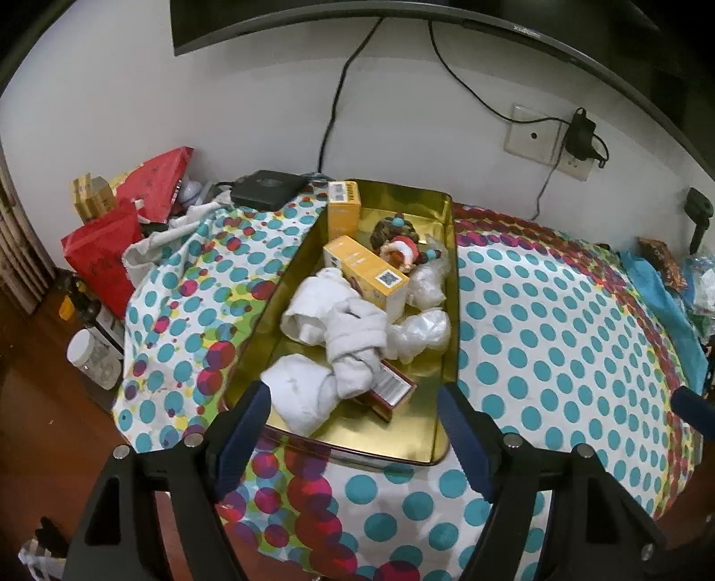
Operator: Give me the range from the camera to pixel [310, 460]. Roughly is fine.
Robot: 19 centimeters.
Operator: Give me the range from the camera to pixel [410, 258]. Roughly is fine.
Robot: 24 centimeters.
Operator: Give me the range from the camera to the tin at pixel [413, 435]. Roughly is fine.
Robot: 20 centimeters.
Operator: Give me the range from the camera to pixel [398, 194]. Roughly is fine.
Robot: 36 centimeters.
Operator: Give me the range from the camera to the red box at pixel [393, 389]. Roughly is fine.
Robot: 19 centimeters.
